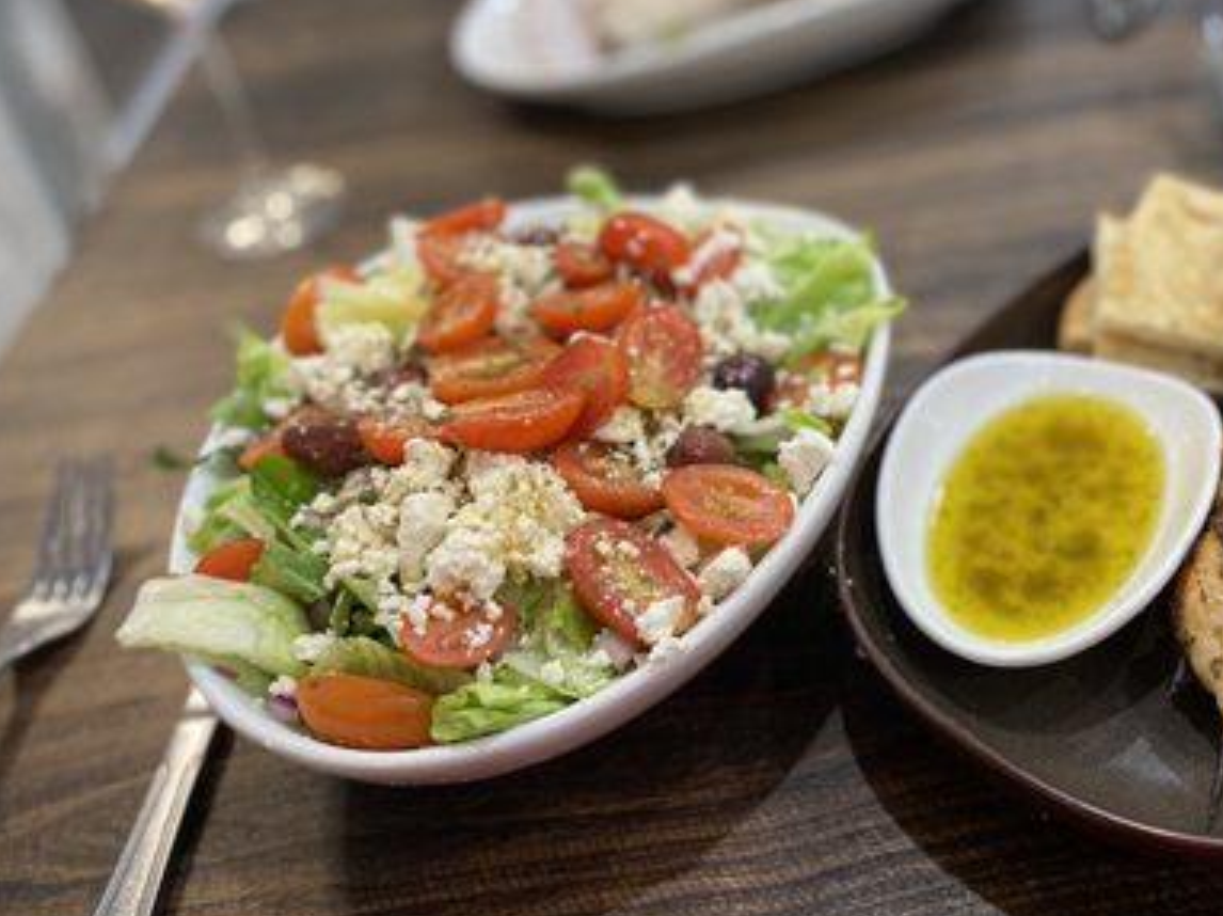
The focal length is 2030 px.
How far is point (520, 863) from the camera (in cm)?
60.0
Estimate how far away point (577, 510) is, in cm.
60.4
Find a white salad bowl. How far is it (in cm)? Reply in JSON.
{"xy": [638, 677], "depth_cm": 57.4}
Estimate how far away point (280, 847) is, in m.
0.616
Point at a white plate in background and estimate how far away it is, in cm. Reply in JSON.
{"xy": [753, 30], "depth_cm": 89.7}
